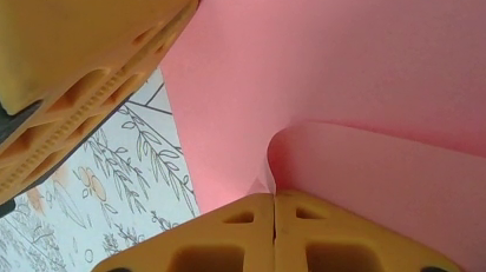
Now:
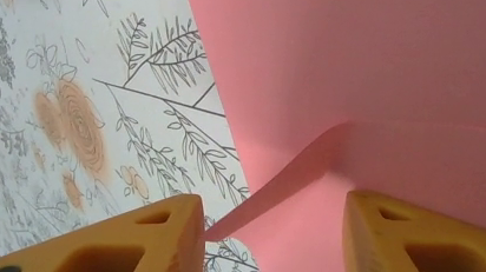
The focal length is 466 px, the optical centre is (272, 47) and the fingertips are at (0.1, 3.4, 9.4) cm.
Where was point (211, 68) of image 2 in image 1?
[161, 67]
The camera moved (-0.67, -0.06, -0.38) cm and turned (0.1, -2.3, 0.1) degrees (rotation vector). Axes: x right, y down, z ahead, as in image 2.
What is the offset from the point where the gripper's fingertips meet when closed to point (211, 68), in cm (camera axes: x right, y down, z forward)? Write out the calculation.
Match in image 1: (161, 67)
Lens distortion: small
Without the rotation = (161, 67) rotated by (-0.1, 2.3, -0.1) degrees = (181, 68)
Shift in x = 181 - 211 = -30 px
Pixels from centre = 181 - 272 = -91 px
Depth = (focal length × move right - pixels from centre × move ahead) / shift = (466 × (-0.67) - (-91) × (-0.38)) / (-30) = (-312.22 - 34.58) / (-30) = -346.8 / (-30) = 11.6 cm
Right of the camera = (x - centre x) × depth / focal length = (211 - 272) × 11.6 / 466 = -1.5 cm
Down from the camera = (y - centre y) × depth / focal length = (68 - 47) × 11.6 / 466 = 0.5 cm
From the fingertips = (right, down, depth) - fingertips = (-1.5, 0.5, 11.6) - (0.1, 3.4, 9.4) = (-1.6, -2.9, 2.2) cm
Between the fingers? no
